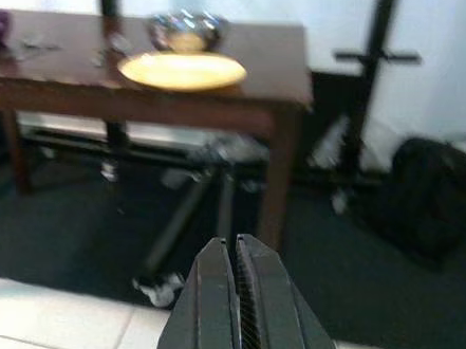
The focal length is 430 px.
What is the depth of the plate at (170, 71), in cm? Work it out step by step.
Actual size: about 19.7 cm
Opposite edges: (119, 70), (245, 73)
Size in pixels = sqrt((245 - 119)^2 + (73 - 70)^2) = 126 px
Distance = focal length * actual size / size in pixels = 430 * 19.7 / 126 = 67.2 cm
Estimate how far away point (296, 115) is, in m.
0.590
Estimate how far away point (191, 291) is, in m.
0.084
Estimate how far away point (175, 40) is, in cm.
72.2
